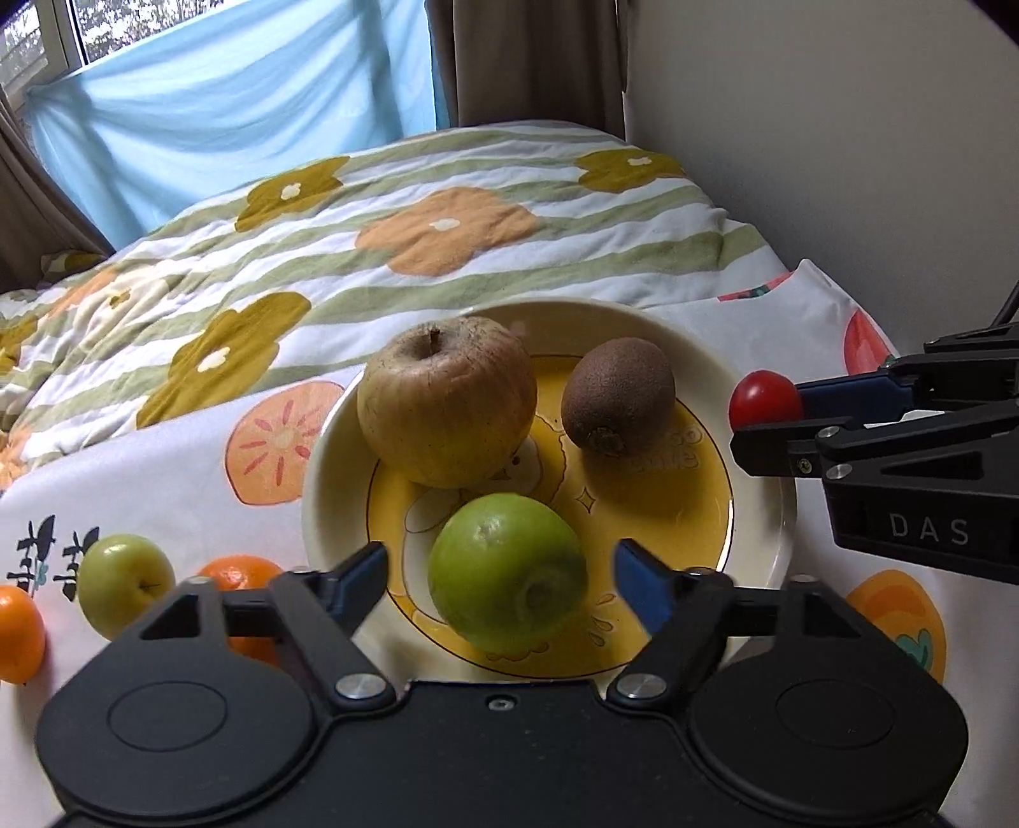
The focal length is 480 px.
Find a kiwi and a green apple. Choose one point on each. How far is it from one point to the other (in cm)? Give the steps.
Kiwi: pixel (618, 395), depth: about 18.7 cm
Green apple: pixel (507, 578), depth: about 12.7 cm
Offset in the image plane: about 7.2 cm
Depth offset = 18.7 - 12.7 = 6.0 cm
Straight-line distance = sqrt(offset in the image plane^2 + depth offset^2) = sqrt(7.2^2 + 6.0^2) = 9.4 cm
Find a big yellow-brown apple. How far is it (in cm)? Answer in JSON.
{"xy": [444, 401], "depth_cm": 16.4}
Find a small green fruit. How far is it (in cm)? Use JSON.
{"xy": [124, 584], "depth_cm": 15.0}
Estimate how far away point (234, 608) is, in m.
0.086
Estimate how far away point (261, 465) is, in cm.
23.2
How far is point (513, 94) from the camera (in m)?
1.052
